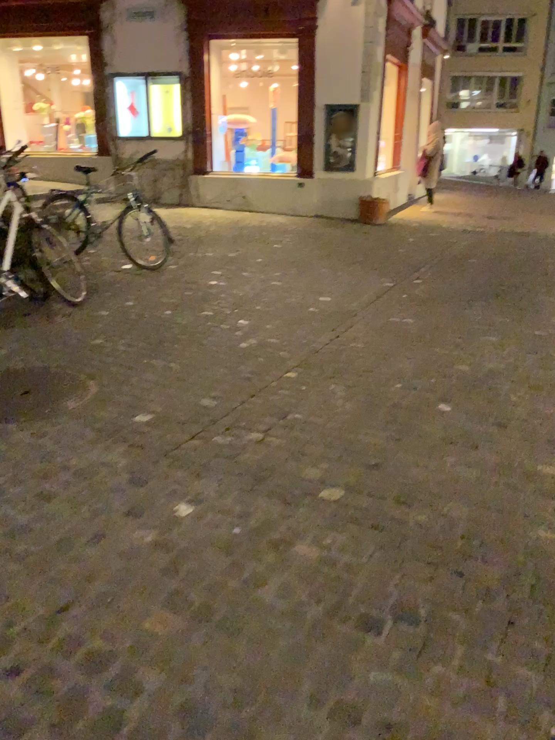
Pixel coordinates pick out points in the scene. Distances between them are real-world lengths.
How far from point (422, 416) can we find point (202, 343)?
171 centimetres

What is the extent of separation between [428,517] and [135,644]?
3.72 feet

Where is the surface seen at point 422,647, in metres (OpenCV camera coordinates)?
(0.39, 0.77, 1.66)

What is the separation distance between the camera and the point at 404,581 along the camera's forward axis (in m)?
1.92

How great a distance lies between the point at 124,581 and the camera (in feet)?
6.30

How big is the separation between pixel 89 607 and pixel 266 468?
1.00 m

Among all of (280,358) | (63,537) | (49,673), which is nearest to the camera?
(49,673)

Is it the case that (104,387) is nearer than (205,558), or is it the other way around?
(205,558)

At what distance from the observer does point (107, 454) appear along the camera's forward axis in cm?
273

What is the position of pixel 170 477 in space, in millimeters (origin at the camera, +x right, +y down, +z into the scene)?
(-439, 478, 2547)

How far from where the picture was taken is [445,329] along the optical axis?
448 centimetres

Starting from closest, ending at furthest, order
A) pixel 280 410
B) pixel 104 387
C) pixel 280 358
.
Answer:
1. pixel 280 410
2. pixel 104 387
3. pixel 280 358

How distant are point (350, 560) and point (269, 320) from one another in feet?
9.69

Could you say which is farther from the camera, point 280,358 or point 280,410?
point 280,358

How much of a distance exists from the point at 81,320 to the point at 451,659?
380cm

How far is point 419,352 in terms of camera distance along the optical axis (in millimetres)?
4051

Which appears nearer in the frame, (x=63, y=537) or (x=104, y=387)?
(x=63, y=537)

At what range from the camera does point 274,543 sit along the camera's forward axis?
2115 millimetres

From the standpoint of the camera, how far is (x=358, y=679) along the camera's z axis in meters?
1.57

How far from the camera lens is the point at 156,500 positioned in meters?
2.38

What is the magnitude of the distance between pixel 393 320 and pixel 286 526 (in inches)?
110

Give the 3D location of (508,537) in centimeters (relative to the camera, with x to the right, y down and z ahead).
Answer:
(80, 60, 211)

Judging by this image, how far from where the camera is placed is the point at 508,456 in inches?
105
